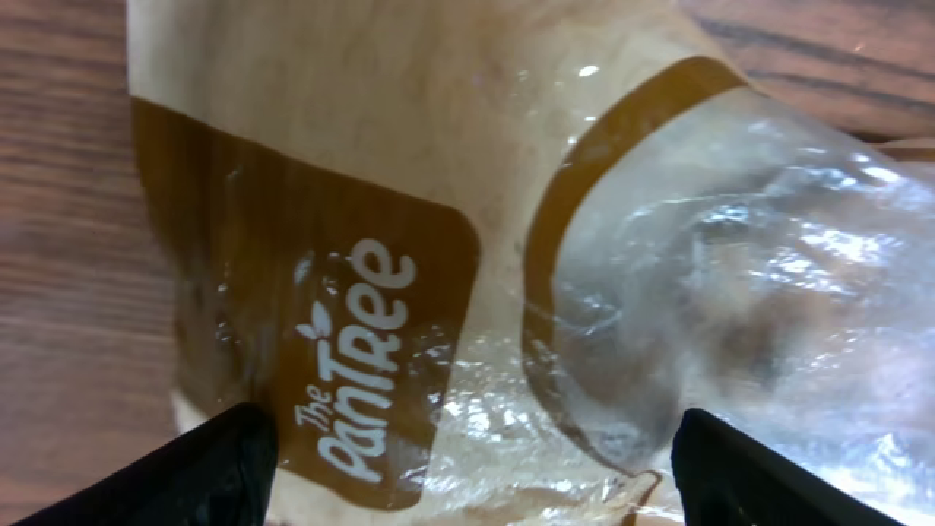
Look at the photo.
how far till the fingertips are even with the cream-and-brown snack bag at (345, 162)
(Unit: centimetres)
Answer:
Approx. 0.7 cm
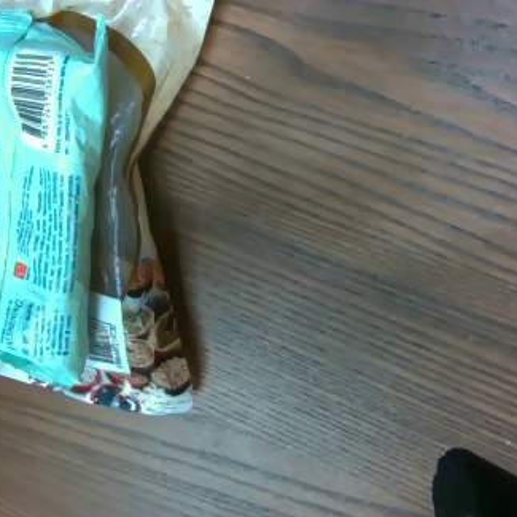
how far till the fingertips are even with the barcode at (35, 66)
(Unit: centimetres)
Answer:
Approx. 9.0 cm
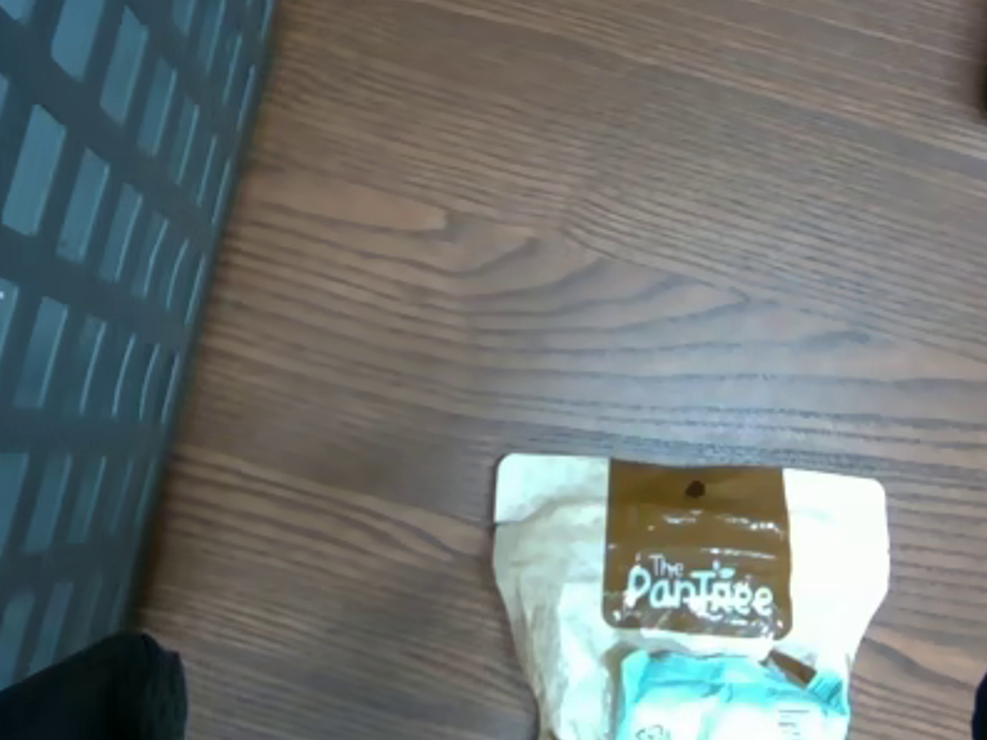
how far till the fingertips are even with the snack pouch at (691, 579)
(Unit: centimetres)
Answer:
Approx. 16.6 cm
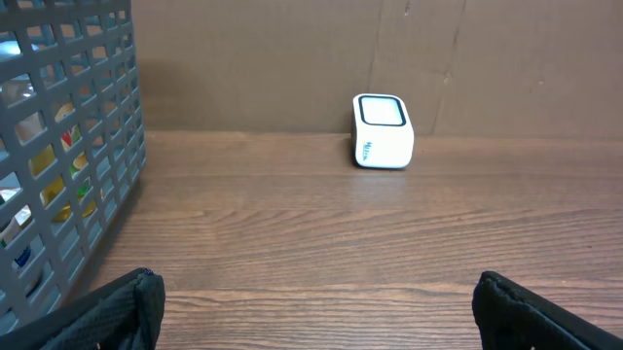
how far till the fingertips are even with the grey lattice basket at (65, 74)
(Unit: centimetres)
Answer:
Approx. 15.4 cm
